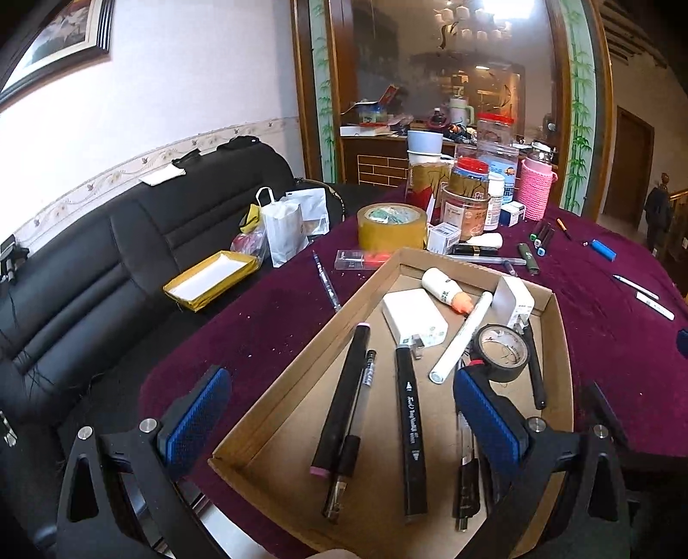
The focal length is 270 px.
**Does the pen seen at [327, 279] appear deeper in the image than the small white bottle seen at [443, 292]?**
Yes

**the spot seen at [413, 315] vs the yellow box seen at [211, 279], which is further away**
The yellow box

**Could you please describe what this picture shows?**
A two-jawed gripper reaches over an open box of pens, markers and other small items on a table with a dark purple cloth, with more jars and stationery behind it and a black sofa to the left.

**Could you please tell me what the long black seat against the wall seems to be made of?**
It seems to be made of black leather or a leather-like material.

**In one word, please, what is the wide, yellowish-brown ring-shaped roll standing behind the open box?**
Tape

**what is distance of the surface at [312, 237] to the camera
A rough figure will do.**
Roughly 113 centimeters

